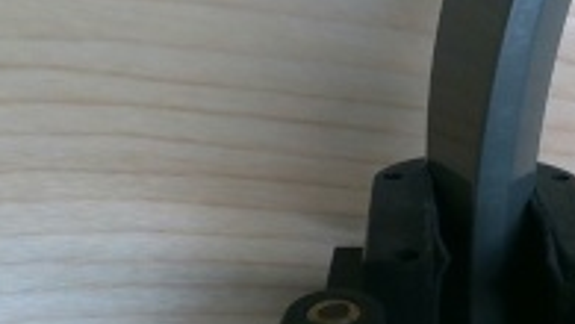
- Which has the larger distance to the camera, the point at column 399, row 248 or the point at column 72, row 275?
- the point at column 72, row 275
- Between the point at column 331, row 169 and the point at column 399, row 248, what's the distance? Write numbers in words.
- five centimetres
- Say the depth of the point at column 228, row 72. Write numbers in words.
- twelve centimetres
